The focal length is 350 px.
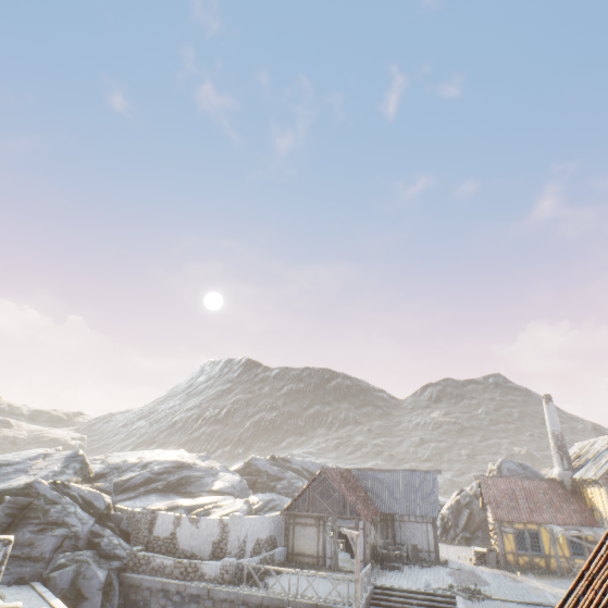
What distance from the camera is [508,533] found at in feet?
77.8

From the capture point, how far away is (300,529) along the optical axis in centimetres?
2373

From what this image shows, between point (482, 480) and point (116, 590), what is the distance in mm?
25961

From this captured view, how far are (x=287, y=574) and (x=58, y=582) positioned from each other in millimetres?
12028

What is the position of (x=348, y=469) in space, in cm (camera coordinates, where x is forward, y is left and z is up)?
(3032, -403, -1474)

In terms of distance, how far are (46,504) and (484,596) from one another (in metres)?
25.1

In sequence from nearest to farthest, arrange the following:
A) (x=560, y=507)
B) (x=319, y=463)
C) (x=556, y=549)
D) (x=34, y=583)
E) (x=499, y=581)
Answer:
(x=34, y=583), (x=499, y=581), (x=556, y=549), (x=560, y=507), (x=319, y=463)

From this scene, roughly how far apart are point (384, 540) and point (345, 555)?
10.7ft

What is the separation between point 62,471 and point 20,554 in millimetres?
8052

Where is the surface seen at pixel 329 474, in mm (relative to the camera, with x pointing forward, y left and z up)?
(23719, -1800, -11876)

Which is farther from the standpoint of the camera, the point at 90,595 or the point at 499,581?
the point at 499,581

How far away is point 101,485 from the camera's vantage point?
95.5 ft

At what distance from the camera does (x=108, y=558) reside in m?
20.7

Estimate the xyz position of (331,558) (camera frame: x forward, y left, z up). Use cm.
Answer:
(2236, -184, -1665)

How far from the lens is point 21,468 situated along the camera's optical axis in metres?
26.7

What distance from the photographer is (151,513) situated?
74.1 feet

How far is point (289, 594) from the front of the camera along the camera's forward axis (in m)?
17.2

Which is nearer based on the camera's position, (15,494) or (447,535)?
(15,494)

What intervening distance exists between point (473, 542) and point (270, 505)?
19.1m

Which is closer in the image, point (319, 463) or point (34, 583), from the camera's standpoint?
point (34, 583)

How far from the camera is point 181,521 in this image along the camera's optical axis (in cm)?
2190

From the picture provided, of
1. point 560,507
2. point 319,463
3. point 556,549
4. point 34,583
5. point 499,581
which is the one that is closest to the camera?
point 34,583

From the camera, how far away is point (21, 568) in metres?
18.8
